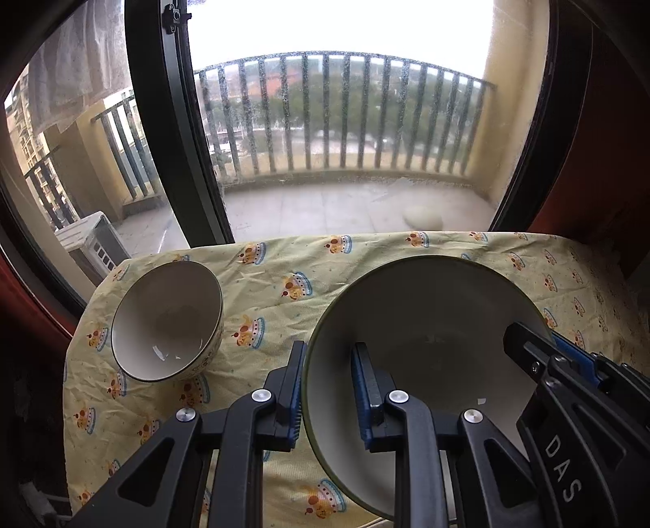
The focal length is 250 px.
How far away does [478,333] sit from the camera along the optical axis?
4.94 inches

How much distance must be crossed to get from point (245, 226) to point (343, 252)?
1.074 ft

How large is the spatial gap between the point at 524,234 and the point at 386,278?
1.420 feet

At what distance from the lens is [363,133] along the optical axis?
0.407m

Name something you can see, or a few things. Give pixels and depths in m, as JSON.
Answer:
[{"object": "big bowl", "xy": [427, 317], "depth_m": 0.133}, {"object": "small bowl", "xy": [168, 321], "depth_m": 0.226}]

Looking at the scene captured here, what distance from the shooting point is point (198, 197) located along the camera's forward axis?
0.404 meters

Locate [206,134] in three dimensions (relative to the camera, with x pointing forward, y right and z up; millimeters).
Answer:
(369, -228, 283)

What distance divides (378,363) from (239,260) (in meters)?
0.251

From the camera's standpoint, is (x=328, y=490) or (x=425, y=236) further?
(x=425, y=236)

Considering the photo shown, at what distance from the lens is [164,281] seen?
0.223 meters

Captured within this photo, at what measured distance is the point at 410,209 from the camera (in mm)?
555

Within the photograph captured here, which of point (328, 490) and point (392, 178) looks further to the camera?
point (392, 178)

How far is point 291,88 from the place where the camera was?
328 millimetres

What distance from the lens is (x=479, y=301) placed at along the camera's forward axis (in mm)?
123

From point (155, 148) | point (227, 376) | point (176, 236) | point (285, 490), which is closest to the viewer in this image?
point (285, 490)

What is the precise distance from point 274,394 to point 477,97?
575 millimetres

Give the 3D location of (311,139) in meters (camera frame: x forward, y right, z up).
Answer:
(0.413, -0.030, 0.271)

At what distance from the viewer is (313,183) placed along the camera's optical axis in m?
0.491
